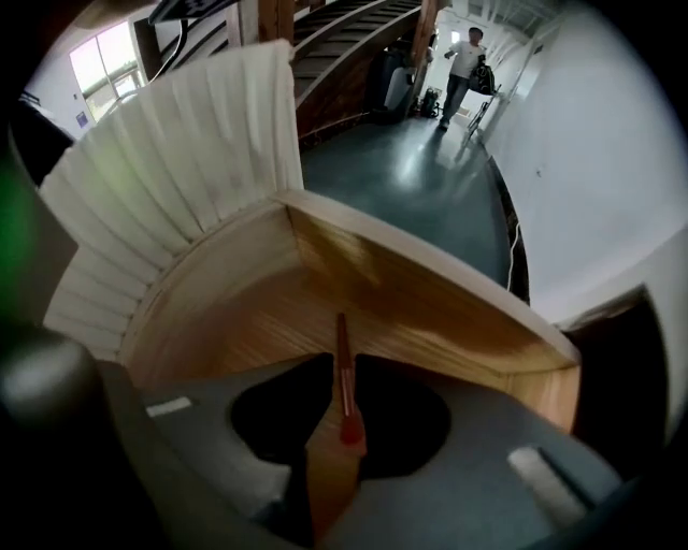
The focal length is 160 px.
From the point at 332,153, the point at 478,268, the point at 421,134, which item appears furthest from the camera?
the point at 421,134

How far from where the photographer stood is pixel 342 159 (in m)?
0.81

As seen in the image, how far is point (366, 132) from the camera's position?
1.03 m

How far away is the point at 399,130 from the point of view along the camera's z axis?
1.17 metres

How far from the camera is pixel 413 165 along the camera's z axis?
881 millimetres

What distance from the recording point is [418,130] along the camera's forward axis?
127.7 cm

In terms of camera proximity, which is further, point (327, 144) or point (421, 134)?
point (421, 134)

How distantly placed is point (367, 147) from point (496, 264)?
1.02 meters

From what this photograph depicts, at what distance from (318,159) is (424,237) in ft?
2.30

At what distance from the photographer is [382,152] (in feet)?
2.98

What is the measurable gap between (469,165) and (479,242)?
1.01 meters

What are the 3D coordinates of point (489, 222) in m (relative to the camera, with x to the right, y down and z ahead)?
(0.853, -0.305, 0.753)

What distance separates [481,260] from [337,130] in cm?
119.2

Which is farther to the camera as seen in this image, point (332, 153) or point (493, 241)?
point (332, 153)

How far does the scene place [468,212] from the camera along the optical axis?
758 mm

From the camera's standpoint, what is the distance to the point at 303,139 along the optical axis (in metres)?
0.74

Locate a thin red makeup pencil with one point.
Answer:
(344,378)

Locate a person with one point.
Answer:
(466, 53)

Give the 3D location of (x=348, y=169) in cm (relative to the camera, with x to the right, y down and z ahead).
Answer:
(1.8, -55.7, 77.3)
